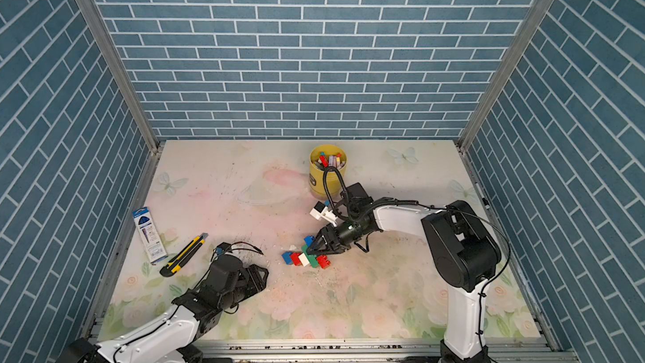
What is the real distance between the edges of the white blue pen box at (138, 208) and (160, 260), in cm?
19.8
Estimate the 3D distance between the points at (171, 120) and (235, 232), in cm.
50.4
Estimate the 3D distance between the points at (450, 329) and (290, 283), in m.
0.405
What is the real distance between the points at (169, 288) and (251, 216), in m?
0.307
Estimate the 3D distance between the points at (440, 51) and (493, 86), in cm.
23.4
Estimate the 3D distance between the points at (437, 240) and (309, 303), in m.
0.440
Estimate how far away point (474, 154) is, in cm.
122.1
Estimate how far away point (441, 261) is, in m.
0.560
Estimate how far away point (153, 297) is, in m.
0.869
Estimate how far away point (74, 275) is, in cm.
82.3
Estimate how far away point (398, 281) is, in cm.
90.2
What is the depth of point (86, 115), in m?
0.875
